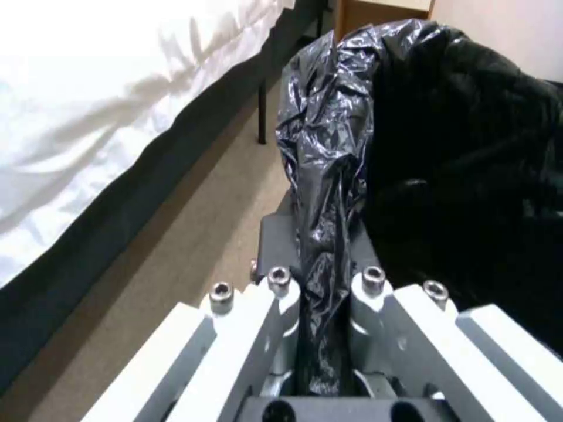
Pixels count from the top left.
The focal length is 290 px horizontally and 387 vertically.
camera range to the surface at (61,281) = 29.7 centimeters
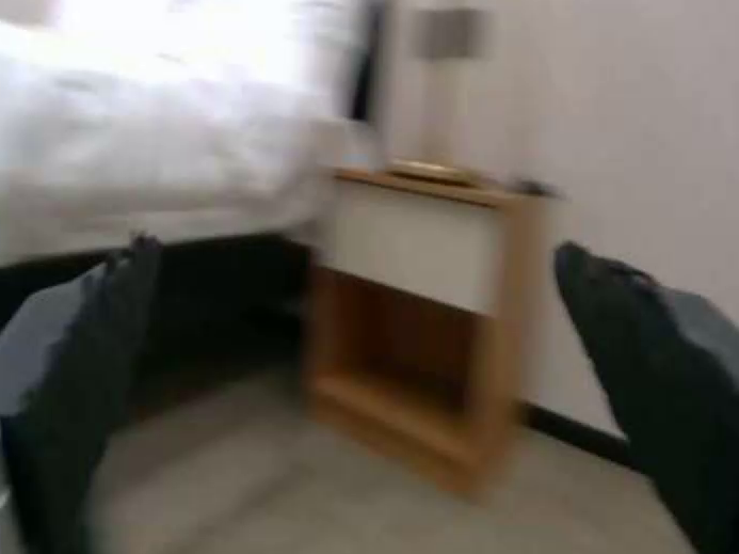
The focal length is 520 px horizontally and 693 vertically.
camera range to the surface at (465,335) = 127.6 centimeters
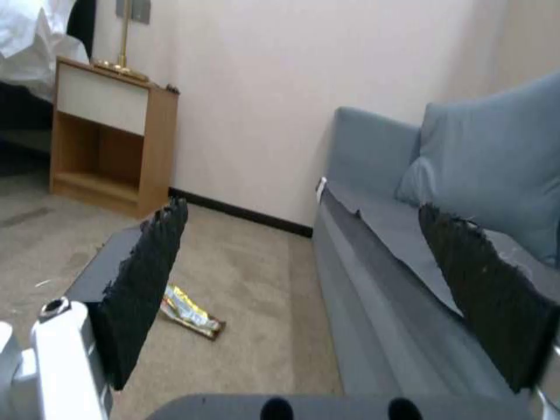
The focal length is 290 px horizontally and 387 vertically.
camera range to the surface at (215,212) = 160.2 centimeters
